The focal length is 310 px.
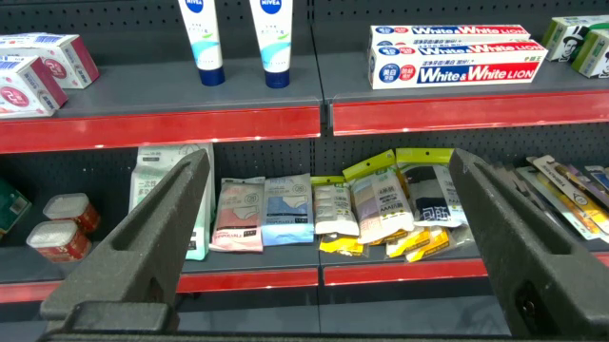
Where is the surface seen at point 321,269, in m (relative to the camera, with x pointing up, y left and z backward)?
(-0.216, -0.039, -0.706)

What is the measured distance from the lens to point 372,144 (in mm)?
831

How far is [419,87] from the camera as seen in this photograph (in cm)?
41.3

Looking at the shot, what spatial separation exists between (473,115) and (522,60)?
89 millimetres

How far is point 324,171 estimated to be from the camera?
882 millimetres

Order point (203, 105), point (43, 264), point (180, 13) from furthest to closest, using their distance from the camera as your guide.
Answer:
1. point (43, 264)
2. point (180, 13)
3. point (203, 105)

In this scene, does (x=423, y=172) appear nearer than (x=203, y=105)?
No

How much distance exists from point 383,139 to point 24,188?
96.5cm

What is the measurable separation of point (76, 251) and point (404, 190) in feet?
2.516

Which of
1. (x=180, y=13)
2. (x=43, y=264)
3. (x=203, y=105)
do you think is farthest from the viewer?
(x=43, y=264)

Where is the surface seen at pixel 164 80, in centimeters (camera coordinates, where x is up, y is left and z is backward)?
(13.2, 20.0, -45.9)

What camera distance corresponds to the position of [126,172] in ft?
2.882

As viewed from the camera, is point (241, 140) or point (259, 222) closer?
point (241, 140)

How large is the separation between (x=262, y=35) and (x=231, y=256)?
502 millimetres

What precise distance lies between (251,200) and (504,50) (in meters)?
0.589

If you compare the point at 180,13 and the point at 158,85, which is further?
the point at 180,13

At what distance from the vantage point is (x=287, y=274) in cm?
70.3

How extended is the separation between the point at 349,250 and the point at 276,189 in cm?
23.4

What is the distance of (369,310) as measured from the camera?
3.339 ft

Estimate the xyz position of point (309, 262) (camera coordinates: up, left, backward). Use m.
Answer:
(-0.202, -0.014, -0.709)

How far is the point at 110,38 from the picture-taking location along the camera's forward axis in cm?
59.1

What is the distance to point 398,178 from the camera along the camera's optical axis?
774 mm

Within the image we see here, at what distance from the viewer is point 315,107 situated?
39.5cm
